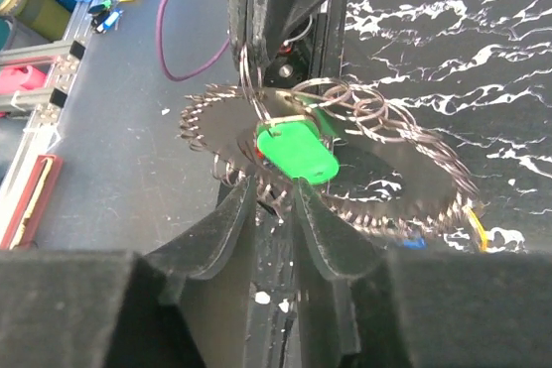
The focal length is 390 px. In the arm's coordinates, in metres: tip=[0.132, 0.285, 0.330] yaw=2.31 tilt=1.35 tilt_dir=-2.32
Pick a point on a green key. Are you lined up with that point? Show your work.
Green key: pixel (289, 141)
Where the gripper would land, going straight down: (383, 278)
Gap right in the image ≈ 0.008 m (measured parallel to the ground, though from here the point appears left of the landing spot)
Gap up in the image ≈ 0.015 m
Image right, in the arm's axes = (cos(yaw), sin(yaw)) = (cos(2.31), sin(2.31)) = (-0.674, 0.739)
Image up, in the arm's axes = (-sin(yaw), cos(yaw)) = (-0.739, -0.674)
Move = gap right × image right + gap up × image up = 0.008 × (-0.674, 0.739) + 0.015 × (-0.739, -0.674) = (-0.016, -0.004) m
Goal = tip + move = (0.132, 0.285) + (-0.016, -0.004) = (0.116, 0.281) m
Length of the move = √((-0.016)² + (-0.004)²) = 0.016 m
Lined up (within 0.02 m)? 0.016 < 0.02, so yes
